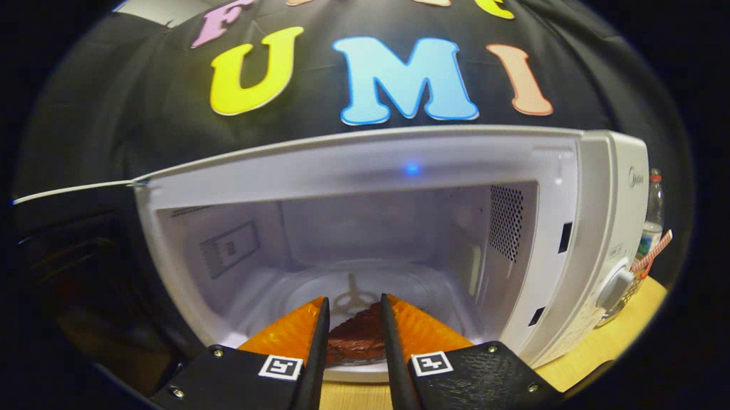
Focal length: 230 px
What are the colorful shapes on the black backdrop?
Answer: They are decorative letters.
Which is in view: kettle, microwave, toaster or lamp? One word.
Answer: Microwave
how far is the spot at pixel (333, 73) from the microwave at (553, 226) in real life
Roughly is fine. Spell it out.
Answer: five hundred sixty-three millimetres
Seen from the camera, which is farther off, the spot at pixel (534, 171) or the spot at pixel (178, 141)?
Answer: the spot at pixel (178, 141)
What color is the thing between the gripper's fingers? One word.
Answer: Red
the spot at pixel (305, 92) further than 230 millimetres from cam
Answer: yes
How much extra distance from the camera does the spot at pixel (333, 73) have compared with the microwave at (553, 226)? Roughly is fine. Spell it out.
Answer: three hundred seventy-two millimetres
